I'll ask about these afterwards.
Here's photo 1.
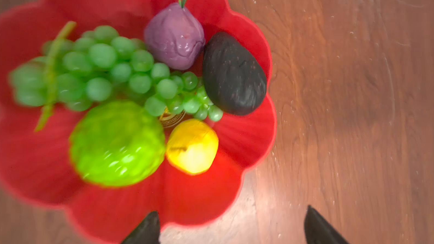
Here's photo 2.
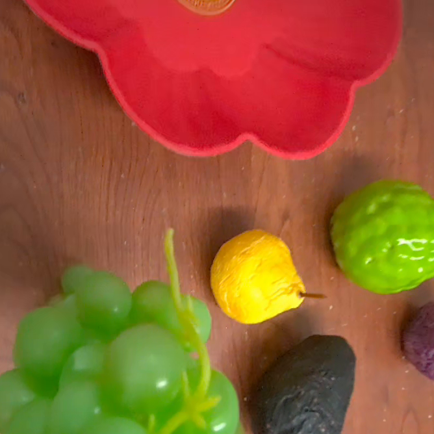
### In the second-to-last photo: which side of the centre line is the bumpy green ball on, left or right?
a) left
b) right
a

